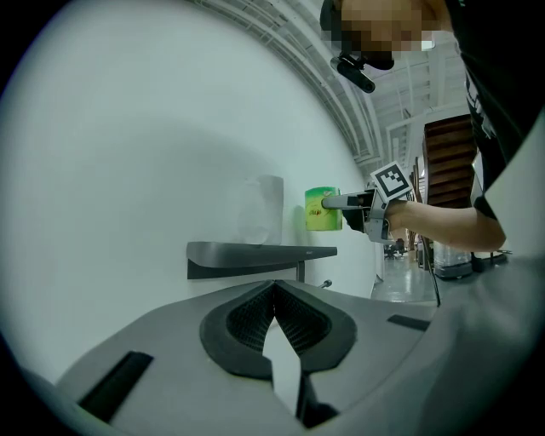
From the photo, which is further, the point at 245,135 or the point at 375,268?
the point at 375,268

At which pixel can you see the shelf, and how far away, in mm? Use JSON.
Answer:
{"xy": [255, 256], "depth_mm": 119}

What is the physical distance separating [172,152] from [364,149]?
8.300 ft

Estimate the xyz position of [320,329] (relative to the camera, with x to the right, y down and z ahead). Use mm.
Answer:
(26, 61, 54)

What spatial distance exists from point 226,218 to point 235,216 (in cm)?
1.6

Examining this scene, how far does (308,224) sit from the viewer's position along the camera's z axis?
302 mm

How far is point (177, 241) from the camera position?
0.146m

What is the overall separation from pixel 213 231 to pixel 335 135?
1470 mm

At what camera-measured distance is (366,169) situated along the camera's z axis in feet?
8.208

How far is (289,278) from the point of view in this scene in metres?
0.287

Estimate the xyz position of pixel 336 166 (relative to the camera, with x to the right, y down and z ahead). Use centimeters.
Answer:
(43.6, -35.0, 78.9)

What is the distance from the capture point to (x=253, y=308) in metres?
0.073

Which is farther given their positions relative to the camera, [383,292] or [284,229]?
[383,292]

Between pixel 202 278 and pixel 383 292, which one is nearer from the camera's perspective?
pixel 202 278

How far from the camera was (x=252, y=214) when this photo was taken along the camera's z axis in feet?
0.789

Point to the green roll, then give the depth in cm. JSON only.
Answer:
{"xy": [321, 208], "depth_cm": 28.4}

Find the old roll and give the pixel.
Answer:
(260,208)

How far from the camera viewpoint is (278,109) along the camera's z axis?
39.0 cm

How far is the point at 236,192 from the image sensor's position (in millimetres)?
223

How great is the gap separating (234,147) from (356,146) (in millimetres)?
2154
